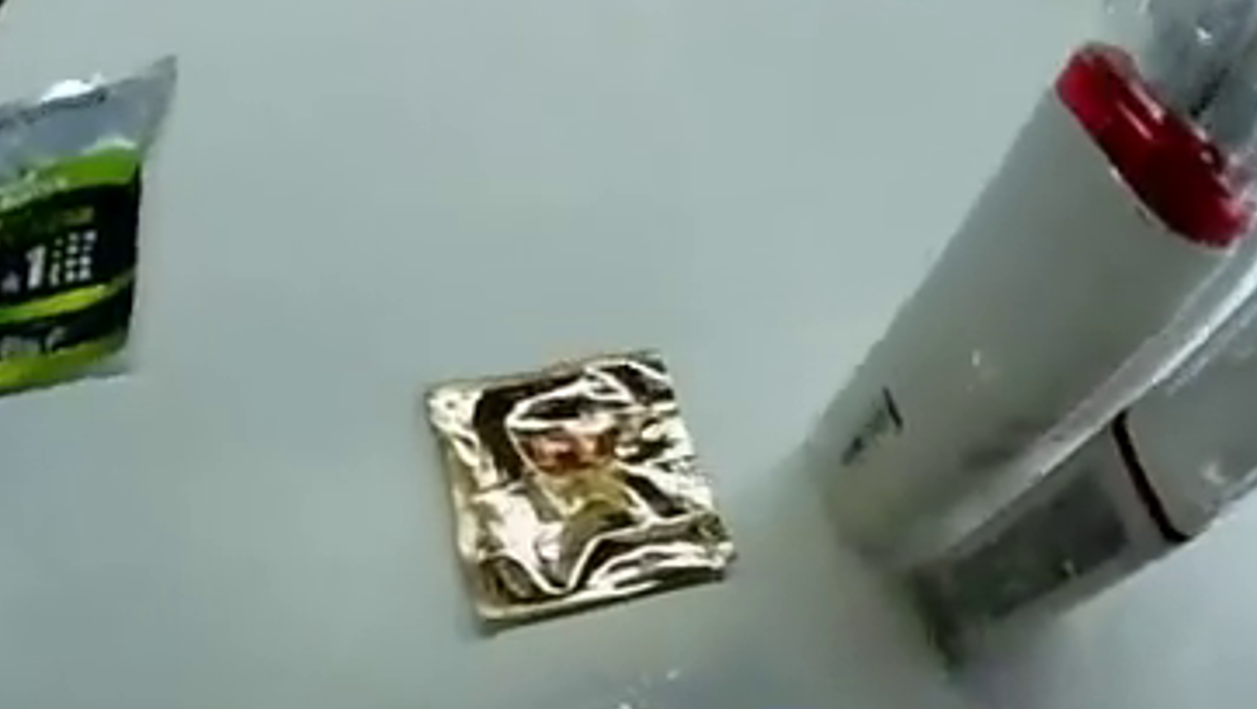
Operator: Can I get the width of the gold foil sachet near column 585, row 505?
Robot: That'd be about 6.2 cm.
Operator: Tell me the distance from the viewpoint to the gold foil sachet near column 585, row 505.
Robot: Depth: 17.5 cm.
